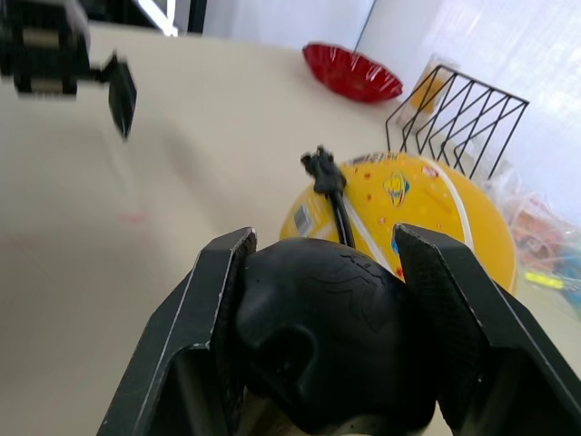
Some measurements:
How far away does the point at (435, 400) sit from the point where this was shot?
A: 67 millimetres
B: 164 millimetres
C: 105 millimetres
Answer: A
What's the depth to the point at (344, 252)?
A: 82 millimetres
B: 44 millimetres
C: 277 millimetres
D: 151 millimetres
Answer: A
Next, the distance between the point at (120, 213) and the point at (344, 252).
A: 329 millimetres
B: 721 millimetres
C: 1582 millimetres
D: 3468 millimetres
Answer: A
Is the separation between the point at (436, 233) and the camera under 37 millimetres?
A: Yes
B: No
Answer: B
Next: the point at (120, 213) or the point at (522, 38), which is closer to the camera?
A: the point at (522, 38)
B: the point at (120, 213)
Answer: B
